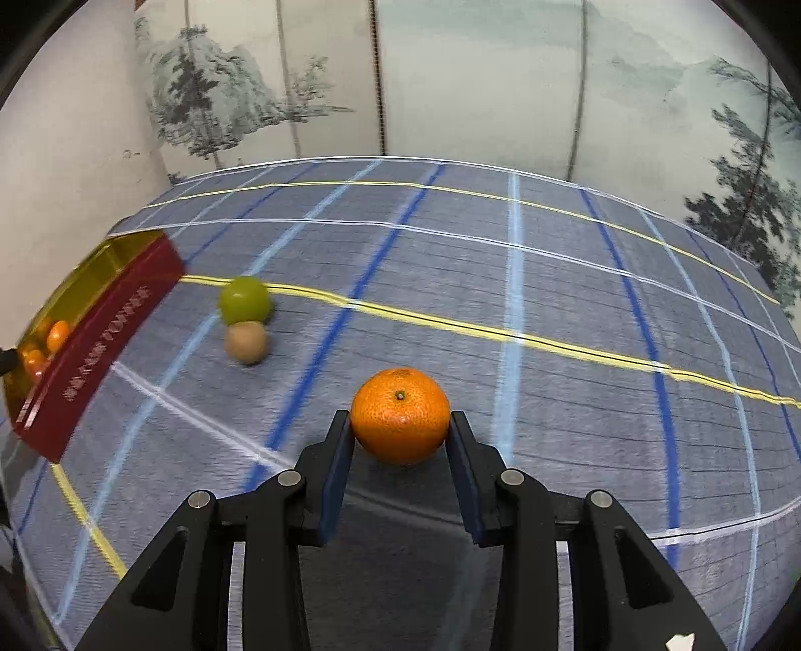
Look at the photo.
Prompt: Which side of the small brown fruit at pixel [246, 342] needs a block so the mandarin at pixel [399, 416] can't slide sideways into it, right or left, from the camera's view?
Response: right

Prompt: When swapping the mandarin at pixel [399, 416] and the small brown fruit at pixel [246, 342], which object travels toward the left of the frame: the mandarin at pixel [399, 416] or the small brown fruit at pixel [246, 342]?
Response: the mandarin

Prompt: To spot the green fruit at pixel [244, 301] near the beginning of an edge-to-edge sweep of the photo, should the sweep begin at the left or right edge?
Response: left

